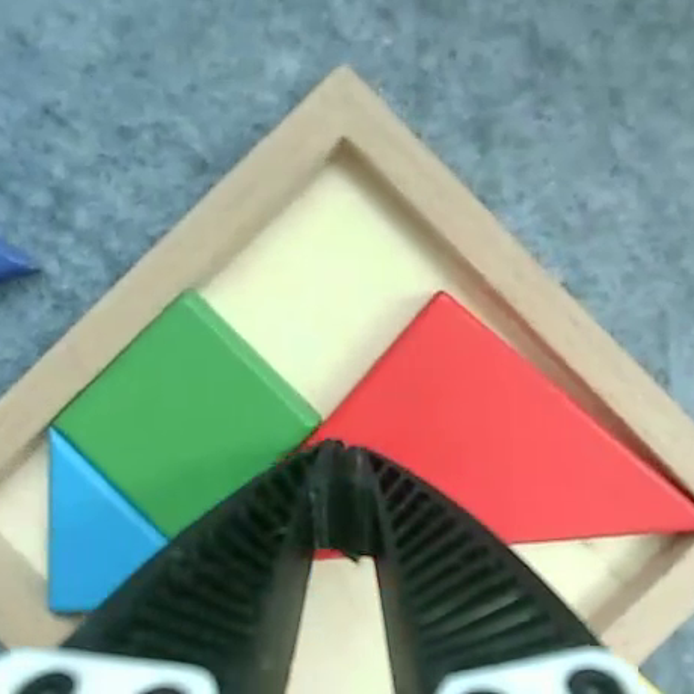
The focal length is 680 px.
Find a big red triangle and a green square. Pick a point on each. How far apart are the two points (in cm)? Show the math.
Big red triangle: at (451, 403), depth ~ 12.7 cm
Green square: at (189, 414), depth ~ 12.8 cm
Gap in the image plane ~ 4.9 cm
Depth gap = 12.8 - 12.7 = 0.1 cm
Distance = sqrt(gap in the image plane**2 + depth gap**2) = sqrt(4.9**2 + 0.1**2) = 4.9 cm
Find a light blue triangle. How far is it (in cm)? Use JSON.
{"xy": [98, 539], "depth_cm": 12.8}
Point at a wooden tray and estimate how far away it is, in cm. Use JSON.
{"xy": [340, 207], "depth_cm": 13.5}
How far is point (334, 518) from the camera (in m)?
0.110
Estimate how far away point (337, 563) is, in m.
0.135
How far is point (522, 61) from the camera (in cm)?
13.7
